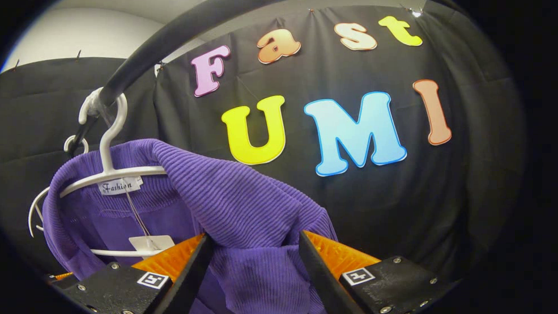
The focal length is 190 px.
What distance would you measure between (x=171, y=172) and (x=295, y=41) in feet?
2.851

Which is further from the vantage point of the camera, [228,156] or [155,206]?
[228,156]

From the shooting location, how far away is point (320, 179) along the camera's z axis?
683 millimetres

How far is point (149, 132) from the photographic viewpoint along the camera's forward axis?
96.1cm

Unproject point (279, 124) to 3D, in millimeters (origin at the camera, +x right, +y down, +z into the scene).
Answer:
(4, -151, 739)

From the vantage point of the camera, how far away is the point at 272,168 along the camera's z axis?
2.469 ft

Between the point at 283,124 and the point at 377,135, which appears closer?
the point at 377,135

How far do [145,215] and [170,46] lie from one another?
6.36 inches

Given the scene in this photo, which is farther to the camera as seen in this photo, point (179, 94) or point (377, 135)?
point (179, 94)

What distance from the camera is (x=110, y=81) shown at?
7.8 cm

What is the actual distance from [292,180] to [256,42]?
789 mm

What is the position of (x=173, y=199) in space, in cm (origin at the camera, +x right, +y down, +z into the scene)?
(-9.2, 4.4, 13.7)

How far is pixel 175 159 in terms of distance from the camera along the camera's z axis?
4.89 inches

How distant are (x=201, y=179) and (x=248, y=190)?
40mm

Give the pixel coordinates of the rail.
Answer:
(229, 7)

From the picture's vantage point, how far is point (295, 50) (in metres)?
0.701

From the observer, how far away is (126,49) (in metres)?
1.004

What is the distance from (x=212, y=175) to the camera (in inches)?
5.34
